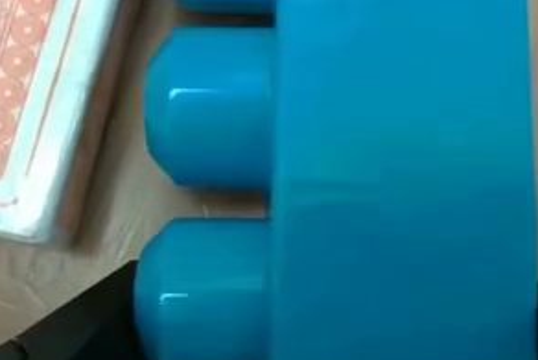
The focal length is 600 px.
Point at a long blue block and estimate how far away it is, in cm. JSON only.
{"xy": [354, 301], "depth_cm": 8.3}
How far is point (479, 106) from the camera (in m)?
0.088
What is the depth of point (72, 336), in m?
0.074
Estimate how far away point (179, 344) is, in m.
0.085
